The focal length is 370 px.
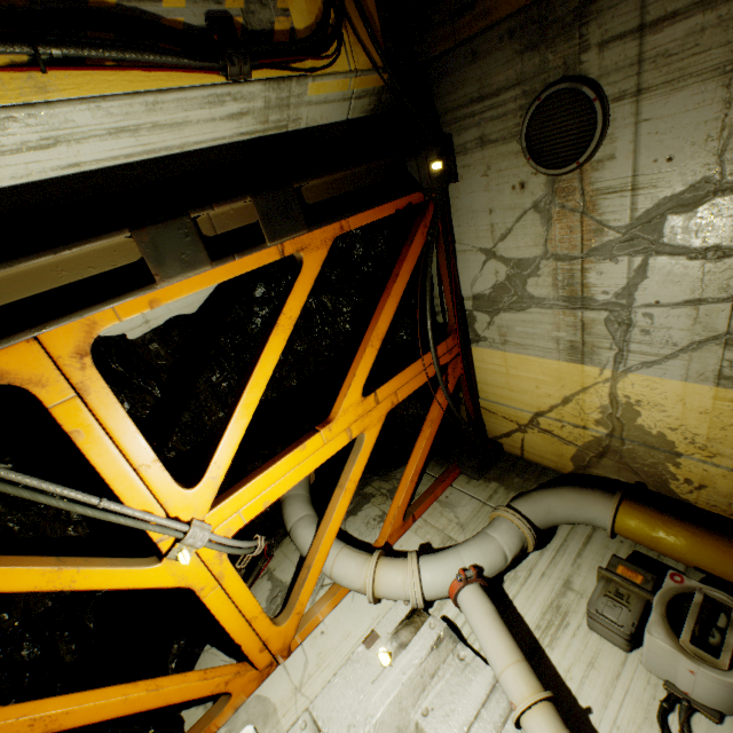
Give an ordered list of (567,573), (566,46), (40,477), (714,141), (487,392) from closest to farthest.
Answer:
(714,141)
(566,46)
(40,477)
(567,573)
(487,392)

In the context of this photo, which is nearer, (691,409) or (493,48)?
(493,48)

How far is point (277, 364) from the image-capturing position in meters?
5.64

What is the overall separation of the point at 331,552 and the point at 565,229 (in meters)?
4.90

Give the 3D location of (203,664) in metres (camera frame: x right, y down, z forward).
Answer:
(-2.18, 3.99, 4.90)

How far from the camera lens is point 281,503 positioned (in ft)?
18.9

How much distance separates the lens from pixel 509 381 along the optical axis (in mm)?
5832

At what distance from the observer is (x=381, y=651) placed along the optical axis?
3928mm

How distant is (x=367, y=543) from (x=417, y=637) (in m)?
1.84

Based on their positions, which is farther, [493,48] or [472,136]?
[472,136]

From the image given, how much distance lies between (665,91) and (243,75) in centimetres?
353

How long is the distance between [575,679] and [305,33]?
686 centimetres

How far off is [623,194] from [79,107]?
15.1 ft

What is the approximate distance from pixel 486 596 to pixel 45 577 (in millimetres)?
4203

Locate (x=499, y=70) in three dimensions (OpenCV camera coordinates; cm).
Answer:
(140, -311, 385)

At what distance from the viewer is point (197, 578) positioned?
370cm

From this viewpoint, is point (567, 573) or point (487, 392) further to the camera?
point (487, 392)

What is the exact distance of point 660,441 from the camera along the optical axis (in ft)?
14.9

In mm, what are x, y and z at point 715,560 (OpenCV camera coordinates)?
(3669, 2042, 3855)

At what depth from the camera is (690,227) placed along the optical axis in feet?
11.0

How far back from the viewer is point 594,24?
10.4ft

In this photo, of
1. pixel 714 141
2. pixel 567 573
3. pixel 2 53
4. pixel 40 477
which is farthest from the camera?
pixel 567 573

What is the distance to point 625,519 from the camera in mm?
4453
